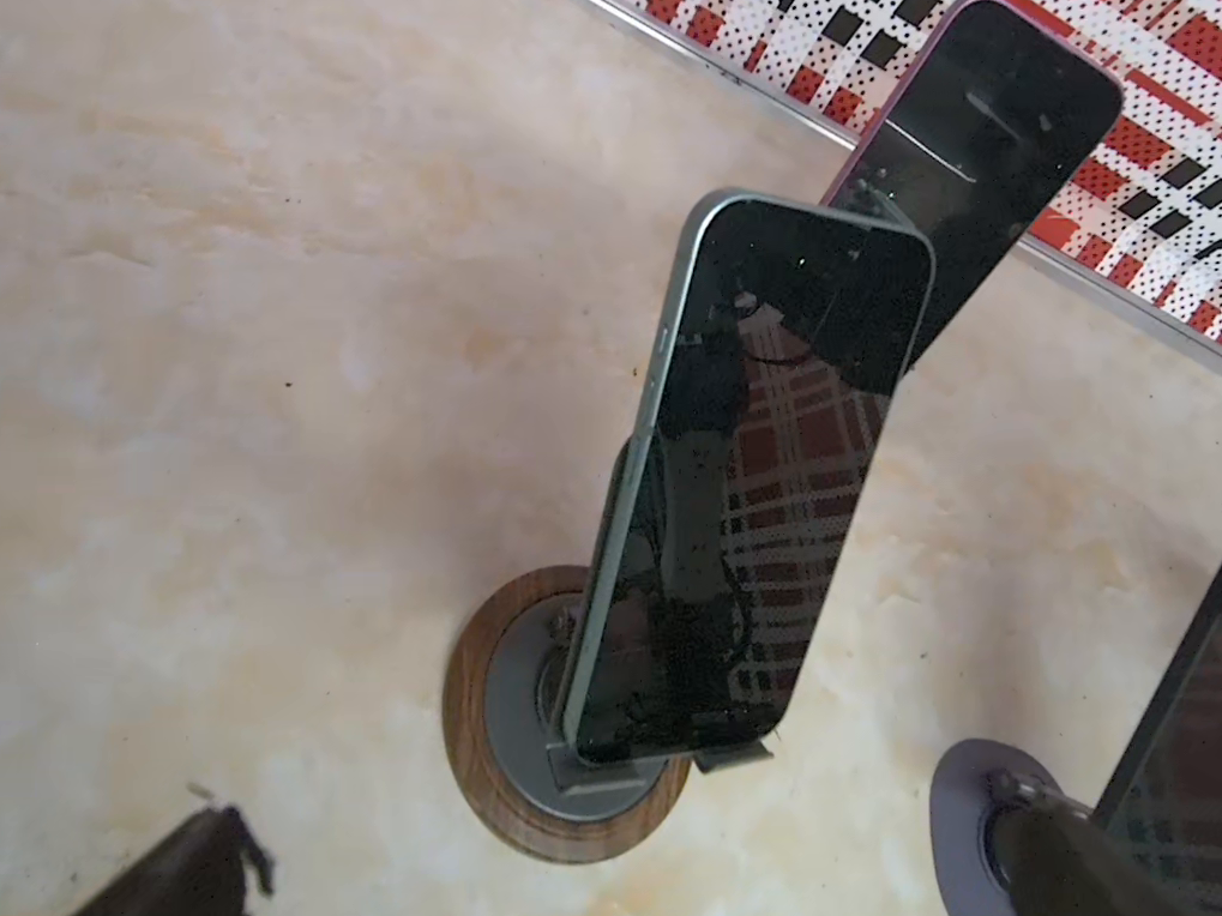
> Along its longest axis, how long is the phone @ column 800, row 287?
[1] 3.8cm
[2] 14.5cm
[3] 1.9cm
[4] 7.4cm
2
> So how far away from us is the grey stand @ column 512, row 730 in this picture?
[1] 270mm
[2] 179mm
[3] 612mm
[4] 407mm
1
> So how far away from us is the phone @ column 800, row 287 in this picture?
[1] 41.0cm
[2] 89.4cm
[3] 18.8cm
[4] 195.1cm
3
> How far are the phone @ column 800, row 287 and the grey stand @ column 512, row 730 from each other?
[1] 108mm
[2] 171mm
2
